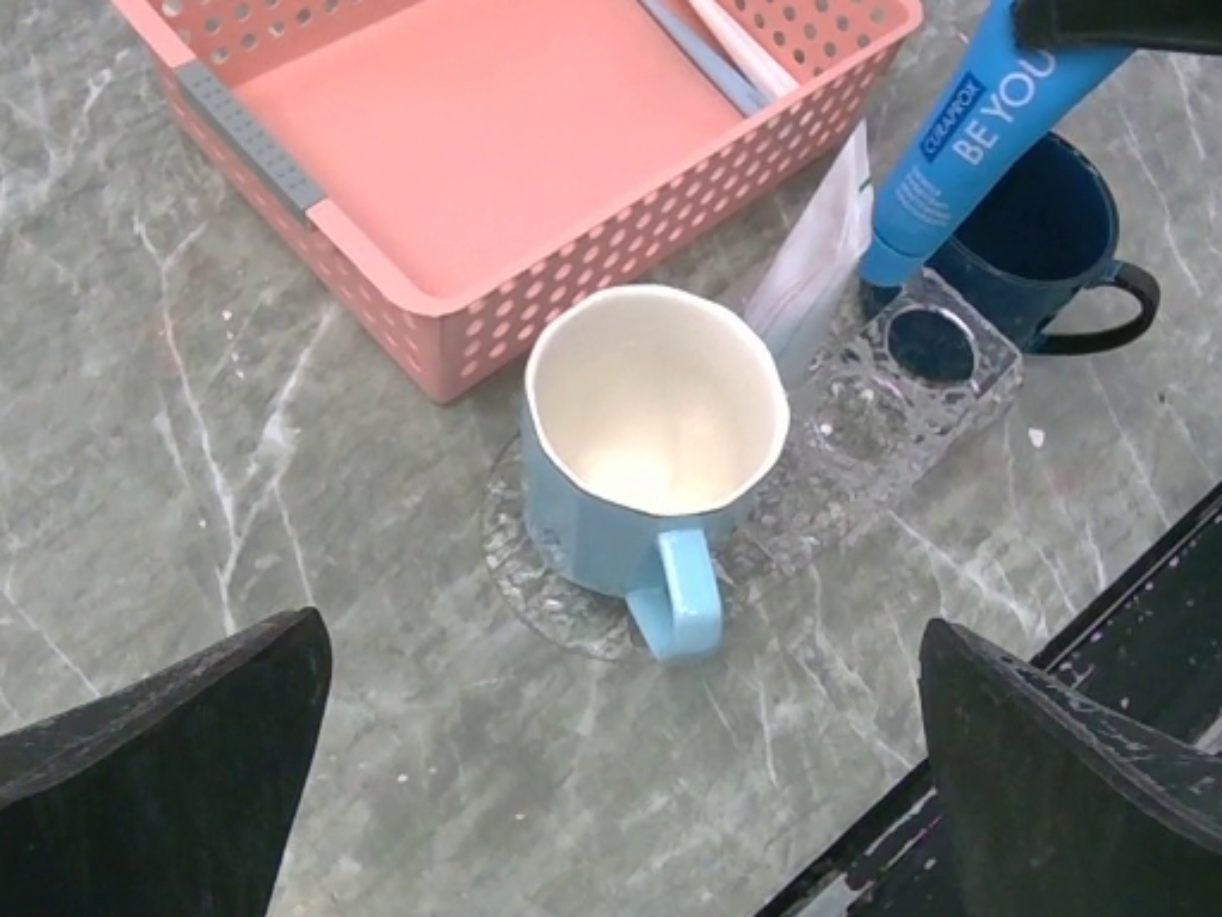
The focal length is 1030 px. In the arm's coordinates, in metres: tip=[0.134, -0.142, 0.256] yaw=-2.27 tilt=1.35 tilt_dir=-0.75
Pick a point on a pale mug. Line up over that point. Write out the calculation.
Pale mug: at (655, 397)
Spot straight below the gripper: (498, 865)
Offset right in the picture ≈ 0.038 m
Offset up in the picture ≈ 0.148 m
Picture right, in the arm's axes = (cos(yaw), sin(yaw)) = (cos(-2.27), sin(-2.27)) = (-0.644, -0.765)
Picture up, in the arm's axes = (-sin(yaw), cos(yaw)) = (0.765, -0.644)
Move = offset right · picture right + offset up · picture up = 0.038 · (-0.644, -0.765) + 0.148 · (0.765, -0.644) = (0.089, -0.124) m
Goal = tip + move = (0.134, -0.142) + (0.089, -0.124) = (0.223, -0.266) m
Distance to move = √(0.089² + (-0.124)²) = 0.153 m
Lined up already (within 0.02 m)? 0.153 ≥ 0.02, so no
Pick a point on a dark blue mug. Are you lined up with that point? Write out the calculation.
Dark blue mug: at (1034, 254)
Spot straight below the gripper: (498, 865)
Offset right in the picture ≈ 0.222 m
Offset up in the picture ≈ 0.273 m
Picture right, in the arm's axes = (cos(yaw), sin(yaw)) = (cos(-2.27), sin(-2.27)) = (-0.644, -0.765)
Picture up, in the arm's axes = (-sin(yaw), cos(yaw)) = (0.765, -0.644)
Move = offset right · picture right + offset up · picture up = 0.222 · (-0.644, -0.765) + 0.273 · (0.765, -0.644) = (0.066, -0.346) m
Goal = tip + move = (0.134, -0.142) + (0.066, -0.346) = (0.200, -0.488) m
Distance to move = √(0.066² + (-0.346)²) = 0.352 m
Lined up (within 0.02 m)? 0.352 ≥ 0.02, so no
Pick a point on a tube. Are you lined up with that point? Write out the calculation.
Tube: at (1013, 91)
Spot straight below the gripper: (498, 865)
Offset right in the picture ≈ 0.117 m
Offset up in the picture ≈ 0.190 m
Picture right, in the arm's axes = (cos(yaw), sin(yaw)) = (cos(-2.27), sin(-2.27)) = (-0.644, -0.765)
Picture up, in the arm's axes = (-sin(yaw), cos(yaw)) = (0.765, -0.644)
Move = offset right · picture right + offset up · picture up = 0.117 · (-0.644, -0.765) + 0.190 · (0.765, -0.644) = (0.070, -0.212) m
Goal = tip + move = (0.134, -0.142) + (0.070, -0.212) = (0.204, -0.354) m
Distance to move = √(0.070² + (-0.212)²) = 0.223 m
Lined up (within 0.02 m)? 0.223 ≥ 0.02, so no
